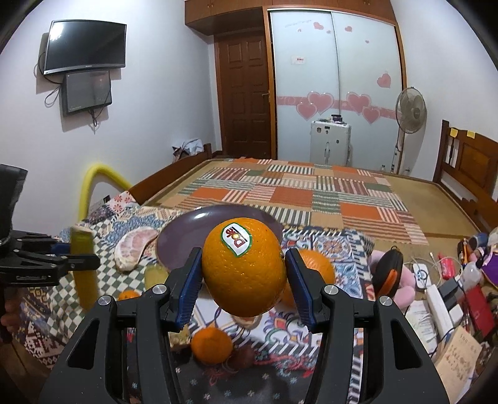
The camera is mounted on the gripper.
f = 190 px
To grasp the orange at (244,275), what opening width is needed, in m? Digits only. 0.044
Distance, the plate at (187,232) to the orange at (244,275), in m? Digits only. 0.253
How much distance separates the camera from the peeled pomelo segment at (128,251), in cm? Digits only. 26.6
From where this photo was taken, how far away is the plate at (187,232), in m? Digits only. 0.322
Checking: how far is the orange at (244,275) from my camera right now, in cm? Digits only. 8.9
